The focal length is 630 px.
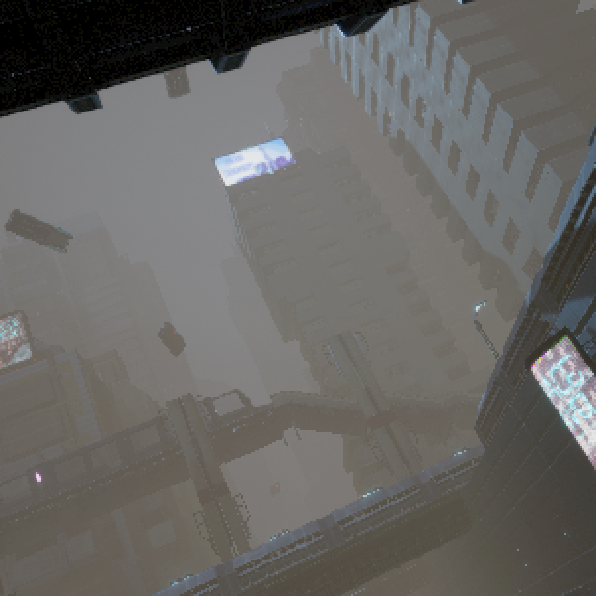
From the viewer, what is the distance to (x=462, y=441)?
60.7 m

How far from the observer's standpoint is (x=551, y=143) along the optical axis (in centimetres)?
4124

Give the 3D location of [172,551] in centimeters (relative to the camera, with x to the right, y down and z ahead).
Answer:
(-1219, 2527, 6200)

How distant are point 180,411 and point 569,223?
38.9m

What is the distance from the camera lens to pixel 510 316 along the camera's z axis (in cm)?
5292

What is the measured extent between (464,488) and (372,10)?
31.7 m

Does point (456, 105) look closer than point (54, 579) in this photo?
Yes

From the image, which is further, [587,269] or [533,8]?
[533,8]

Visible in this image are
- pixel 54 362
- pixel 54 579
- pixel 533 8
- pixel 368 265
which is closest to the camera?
pixel 533 8

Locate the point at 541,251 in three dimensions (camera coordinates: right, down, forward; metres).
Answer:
(17.78, -3.27, 44.65)

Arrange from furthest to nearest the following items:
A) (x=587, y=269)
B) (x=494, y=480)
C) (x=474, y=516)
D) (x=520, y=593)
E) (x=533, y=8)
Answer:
(x=533, y=8) → (x=474, y=516) → (x=520, y=593) → (x=494, y=480) → (x=587, y=269)

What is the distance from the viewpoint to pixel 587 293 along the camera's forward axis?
16.6m

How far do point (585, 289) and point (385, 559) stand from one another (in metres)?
22.7

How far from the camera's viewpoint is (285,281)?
7468 cm

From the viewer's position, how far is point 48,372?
7013 centimetres

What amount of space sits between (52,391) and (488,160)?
160ft

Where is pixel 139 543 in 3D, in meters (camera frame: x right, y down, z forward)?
(-15.28, 24.18, 61.60)

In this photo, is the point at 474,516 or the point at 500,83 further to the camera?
the point at 500,83

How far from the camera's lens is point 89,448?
51.6 meters

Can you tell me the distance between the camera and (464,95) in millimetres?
47780

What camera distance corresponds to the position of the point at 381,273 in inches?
2925

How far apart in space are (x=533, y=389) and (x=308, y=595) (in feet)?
60.4

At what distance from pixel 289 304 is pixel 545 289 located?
182 feet
